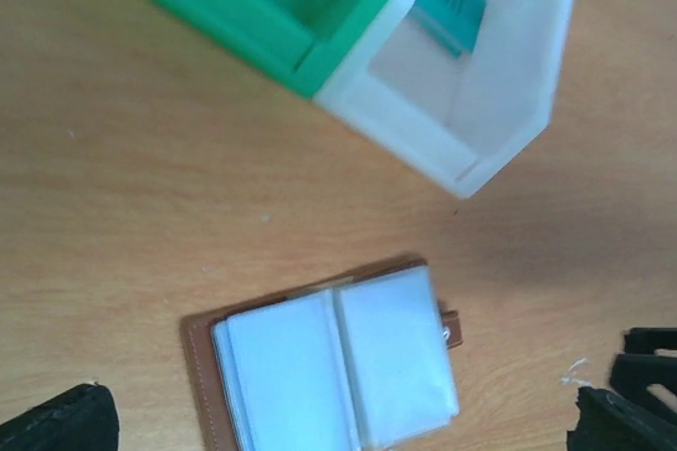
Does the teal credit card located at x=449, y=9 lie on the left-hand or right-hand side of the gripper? right
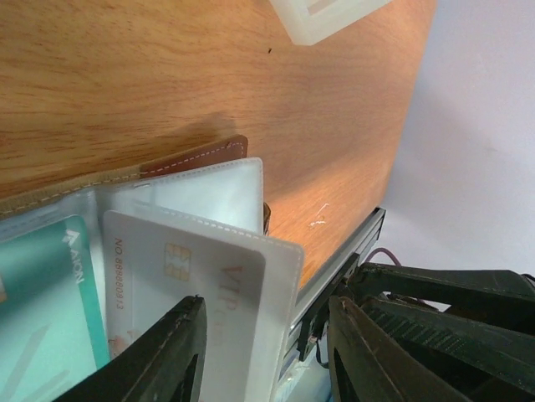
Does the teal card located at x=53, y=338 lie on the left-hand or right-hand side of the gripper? left
